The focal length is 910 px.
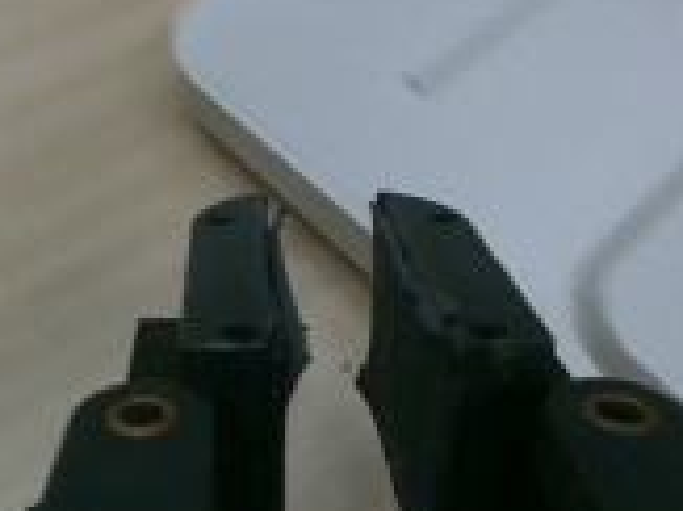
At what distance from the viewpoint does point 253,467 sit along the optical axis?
3.13 inches

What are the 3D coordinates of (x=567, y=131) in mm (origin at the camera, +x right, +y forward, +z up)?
(43, 178, 24)

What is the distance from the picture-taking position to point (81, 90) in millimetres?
181

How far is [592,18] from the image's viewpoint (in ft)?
0.632

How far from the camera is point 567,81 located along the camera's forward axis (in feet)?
0.604

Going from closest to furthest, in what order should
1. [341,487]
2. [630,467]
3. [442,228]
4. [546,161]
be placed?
[630,467]
[442,228]
[341,487]
[546,161]

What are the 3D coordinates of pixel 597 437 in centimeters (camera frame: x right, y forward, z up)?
(1.9, 7.0, -1.3)

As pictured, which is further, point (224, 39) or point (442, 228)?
point (224, 39)

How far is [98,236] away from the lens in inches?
6.49

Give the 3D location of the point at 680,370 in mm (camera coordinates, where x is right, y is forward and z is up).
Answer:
(55, 157, -19)

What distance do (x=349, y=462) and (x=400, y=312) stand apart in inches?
2.56

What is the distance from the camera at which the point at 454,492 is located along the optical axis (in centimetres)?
8.1

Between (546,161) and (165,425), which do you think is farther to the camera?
(546,161)

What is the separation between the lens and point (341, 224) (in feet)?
0.547

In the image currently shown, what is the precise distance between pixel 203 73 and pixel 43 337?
59mm

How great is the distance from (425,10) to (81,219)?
0.083m

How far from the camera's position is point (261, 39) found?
0.593 feet

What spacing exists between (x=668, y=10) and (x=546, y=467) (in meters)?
0.151

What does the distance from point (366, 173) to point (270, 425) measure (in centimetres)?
9.5

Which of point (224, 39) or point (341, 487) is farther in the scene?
point (224, 39)

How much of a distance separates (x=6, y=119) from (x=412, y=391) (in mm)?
120

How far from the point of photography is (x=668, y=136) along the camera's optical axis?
0.590 feet

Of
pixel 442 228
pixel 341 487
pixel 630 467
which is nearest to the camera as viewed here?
pixel 630 467
